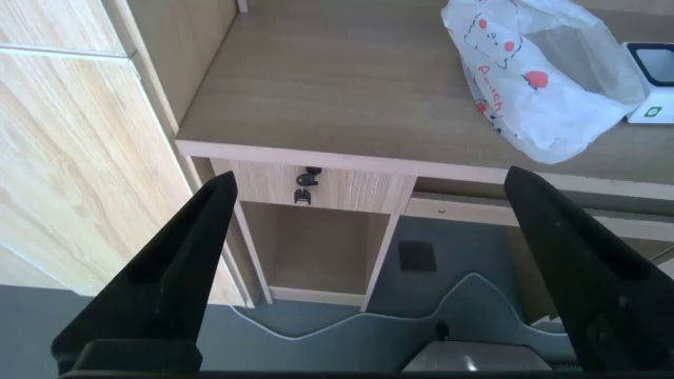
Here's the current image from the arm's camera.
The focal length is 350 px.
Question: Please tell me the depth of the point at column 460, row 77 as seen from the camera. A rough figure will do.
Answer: 55 cm

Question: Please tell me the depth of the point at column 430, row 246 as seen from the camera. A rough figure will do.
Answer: 115 cm

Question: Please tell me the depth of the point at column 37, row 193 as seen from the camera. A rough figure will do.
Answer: 55 cm

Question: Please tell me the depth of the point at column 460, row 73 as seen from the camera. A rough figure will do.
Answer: 56 cm

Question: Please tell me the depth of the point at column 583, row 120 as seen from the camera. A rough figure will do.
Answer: 41 cm

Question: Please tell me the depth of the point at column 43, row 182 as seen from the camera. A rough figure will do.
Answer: 53 cm

